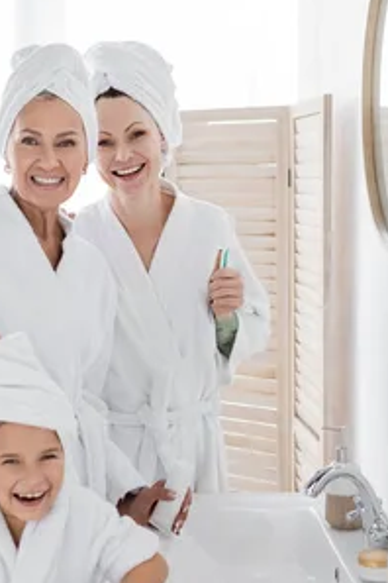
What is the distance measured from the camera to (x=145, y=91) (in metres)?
2.53

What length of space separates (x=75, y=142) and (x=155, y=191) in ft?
1.35

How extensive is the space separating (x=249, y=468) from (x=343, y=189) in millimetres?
964

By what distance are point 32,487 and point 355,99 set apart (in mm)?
1149

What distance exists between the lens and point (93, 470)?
91.0 inches

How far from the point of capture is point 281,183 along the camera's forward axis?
10.9ft

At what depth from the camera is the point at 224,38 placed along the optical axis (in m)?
3.80

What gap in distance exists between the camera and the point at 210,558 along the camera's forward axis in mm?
2264

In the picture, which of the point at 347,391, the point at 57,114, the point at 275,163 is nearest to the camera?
the point at 57,114

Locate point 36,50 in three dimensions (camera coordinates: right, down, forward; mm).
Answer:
(-273, -417, 2280)

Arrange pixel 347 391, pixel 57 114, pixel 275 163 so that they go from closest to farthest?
pixel 57 114 → pixel 347 391 → pixel 275 163

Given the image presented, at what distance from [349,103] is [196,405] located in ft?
2.36

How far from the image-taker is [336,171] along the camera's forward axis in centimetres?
291

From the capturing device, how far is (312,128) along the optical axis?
298 cm

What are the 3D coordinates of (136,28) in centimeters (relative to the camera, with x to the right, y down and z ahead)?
(-16, -75, 379)

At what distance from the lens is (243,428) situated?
3.53 meters

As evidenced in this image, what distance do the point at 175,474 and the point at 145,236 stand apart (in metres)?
0.49

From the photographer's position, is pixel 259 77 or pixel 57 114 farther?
pixel 259 77

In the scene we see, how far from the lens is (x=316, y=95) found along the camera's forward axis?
3.26m

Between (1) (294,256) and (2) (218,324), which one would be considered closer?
(2) (218,324)

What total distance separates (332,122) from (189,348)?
24.3 inches

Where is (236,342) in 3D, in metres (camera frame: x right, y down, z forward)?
(0.08, 0.10, 2.61)

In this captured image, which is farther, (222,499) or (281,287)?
(281,287)
